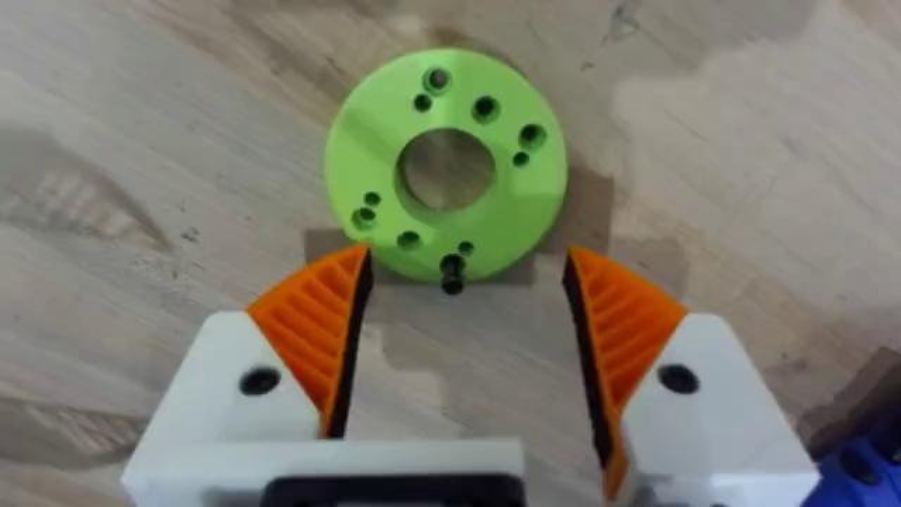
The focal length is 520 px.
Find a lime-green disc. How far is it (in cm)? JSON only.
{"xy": [445, 89], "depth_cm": 17.4}
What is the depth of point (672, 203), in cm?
20.9
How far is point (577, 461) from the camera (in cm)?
26.5
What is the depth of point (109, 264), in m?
0.223
